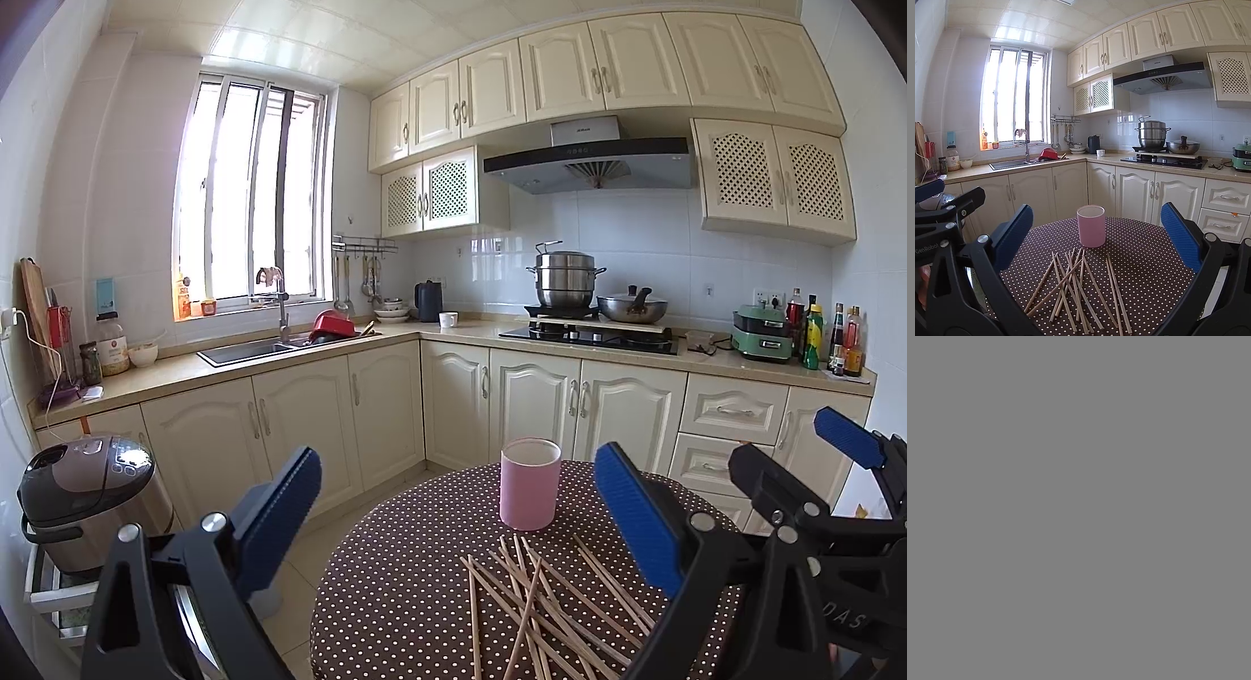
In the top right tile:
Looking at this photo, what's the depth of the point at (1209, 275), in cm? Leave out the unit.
3.8
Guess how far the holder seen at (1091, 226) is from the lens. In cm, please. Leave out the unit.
41.3
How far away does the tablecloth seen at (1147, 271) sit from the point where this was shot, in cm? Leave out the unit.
30.6
